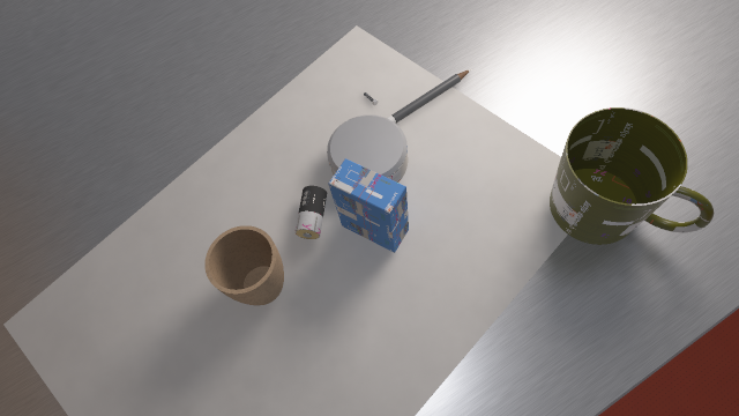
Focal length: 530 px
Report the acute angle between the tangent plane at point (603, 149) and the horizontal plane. 86°
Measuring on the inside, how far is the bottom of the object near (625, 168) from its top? 9.4 cm
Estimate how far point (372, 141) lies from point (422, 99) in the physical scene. 9.2 cm
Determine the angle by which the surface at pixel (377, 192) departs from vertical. 90°
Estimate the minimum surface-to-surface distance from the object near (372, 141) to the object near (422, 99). 0.5 cm
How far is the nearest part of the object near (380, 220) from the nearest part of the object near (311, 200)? 1.9 cm
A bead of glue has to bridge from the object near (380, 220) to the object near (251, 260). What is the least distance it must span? 6.8 cm
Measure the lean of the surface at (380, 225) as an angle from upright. 0°
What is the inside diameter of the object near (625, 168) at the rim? 9.6 cm
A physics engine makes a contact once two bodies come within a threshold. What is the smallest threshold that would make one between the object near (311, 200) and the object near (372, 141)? 1.8 cm
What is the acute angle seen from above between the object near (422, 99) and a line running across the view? 35°
